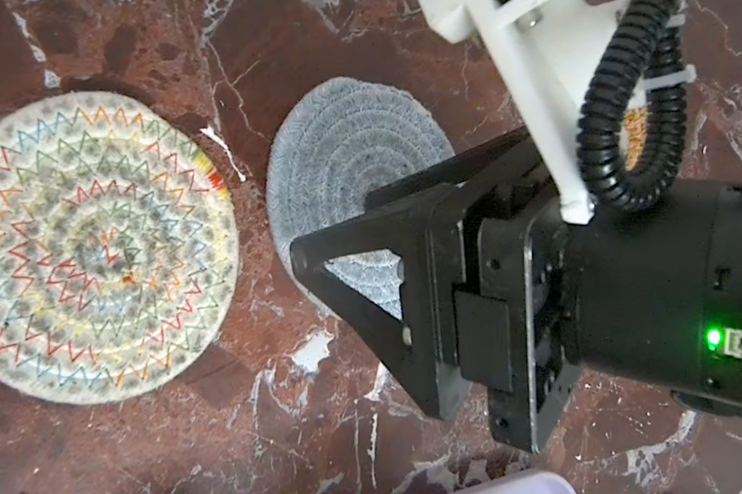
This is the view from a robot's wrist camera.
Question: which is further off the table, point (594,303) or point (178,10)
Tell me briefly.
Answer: Point (594,303) is higher.

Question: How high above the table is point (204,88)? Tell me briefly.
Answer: Its height is 0.0cm.

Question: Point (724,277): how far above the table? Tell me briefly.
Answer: It's 15.3cm up.

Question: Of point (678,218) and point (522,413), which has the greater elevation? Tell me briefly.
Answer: It's point (678,218).

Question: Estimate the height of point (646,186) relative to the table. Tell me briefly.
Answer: Its height is 13.9cm.

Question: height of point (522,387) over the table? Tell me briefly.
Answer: It's 12.0cm up.

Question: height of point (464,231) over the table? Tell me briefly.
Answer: Its height is 11.0cm.

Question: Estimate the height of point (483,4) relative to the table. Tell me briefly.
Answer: Its height is 11.4cm.

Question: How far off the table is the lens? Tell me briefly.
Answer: It's 23.5cm up.

